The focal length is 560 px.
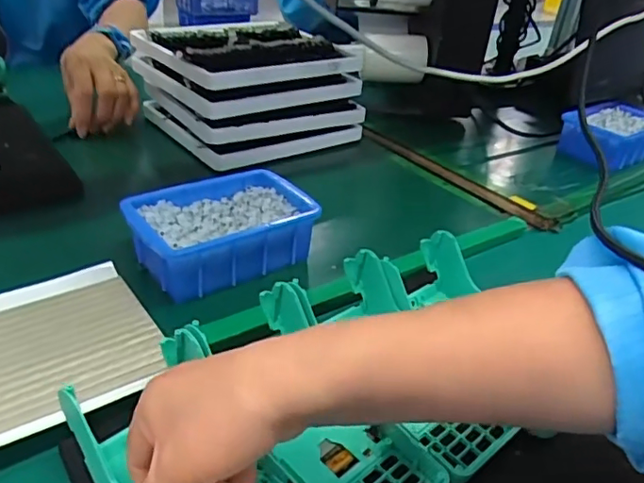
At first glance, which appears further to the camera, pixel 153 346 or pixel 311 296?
pixel 311 296

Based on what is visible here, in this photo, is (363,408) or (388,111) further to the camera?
(388,111)

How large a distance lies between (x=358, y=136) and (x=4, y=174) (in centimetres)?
42.0

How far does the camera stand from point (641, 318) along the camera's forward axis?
243 mm

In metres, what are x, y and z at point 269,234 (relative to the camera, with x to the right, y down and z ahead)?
(-0.042, -0.006, 0.451)

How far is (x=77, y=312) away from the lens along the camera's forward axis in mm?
421

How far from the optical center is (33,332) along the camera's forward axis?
0.398 meters

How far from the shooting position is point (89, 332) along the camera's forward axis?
40.6 cm

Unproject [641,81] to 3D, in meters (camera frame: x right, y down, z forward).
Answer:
(0.478, -0.239, 0.843)

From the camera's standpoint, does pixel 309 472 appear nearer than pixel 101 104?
Yes

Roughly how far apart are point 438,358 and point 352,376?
4.1 cm

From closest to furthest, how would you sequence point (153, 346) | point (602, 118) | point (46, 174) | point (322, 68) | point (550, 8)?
point (153, 346) → point (46, 174) → point (322, 68) → point (602, 118) → point (550, 8)

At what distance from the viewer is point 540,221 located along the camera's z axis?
2.036 feet

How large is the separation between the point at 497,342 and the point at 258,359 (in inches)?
4.30

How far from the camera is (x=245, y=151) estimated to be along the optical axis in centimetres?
64.7

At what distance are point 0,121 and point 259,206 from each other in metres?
0.409

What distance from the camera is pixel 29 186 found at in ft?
1.893

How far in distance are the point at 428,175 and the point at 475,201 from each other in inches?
2.88

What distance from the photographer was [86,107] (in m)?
0.681

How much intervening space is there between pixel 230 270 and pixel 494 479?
24.2 centimetres

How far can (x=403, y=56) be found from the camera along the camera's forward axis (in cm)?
84.8

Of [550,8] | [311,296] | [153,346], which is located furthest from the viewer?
[550,8]

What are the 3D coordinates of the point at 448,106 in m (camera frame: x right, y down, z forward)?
(0.207, -0.222, 0.924)
